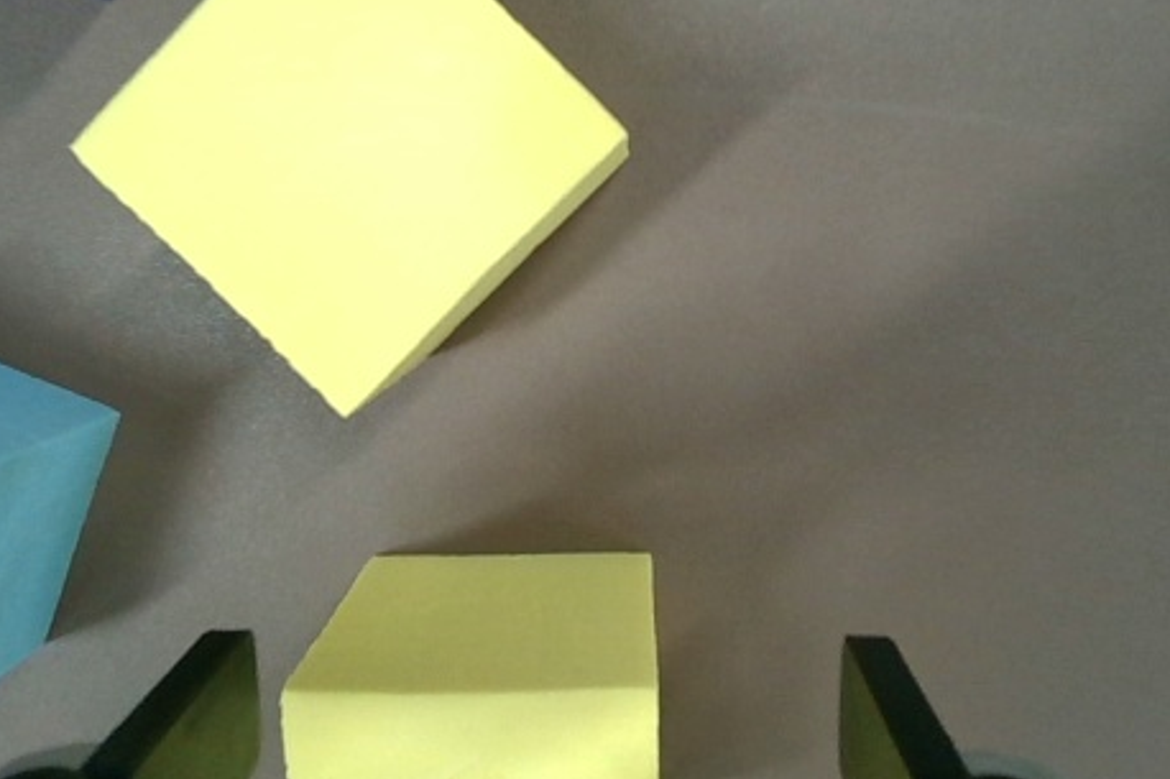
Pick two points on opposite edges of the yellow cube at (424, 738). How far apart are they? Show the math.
Real size ~ 6.0 cm
Edges: (284, 740), (657, 736)
Apparent size = sqrt((657 - 284)**2 + (740 - 736)**2) = 373 px
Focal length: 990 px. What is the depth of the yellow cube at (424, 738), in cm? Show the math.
Distance = focal length * real size / apparent size = 990 * 6.0 / 373 = 15.9 cm
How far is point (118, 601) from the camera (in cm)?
22.3
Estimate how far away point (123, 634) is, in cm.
22.4
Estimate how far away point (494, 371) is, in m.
0.215
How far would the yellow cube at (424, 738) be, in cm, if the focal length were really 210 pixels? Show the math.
Distance = focal length * real size / apparent size = 210 * 6.0 / 373 = 3.4 cm
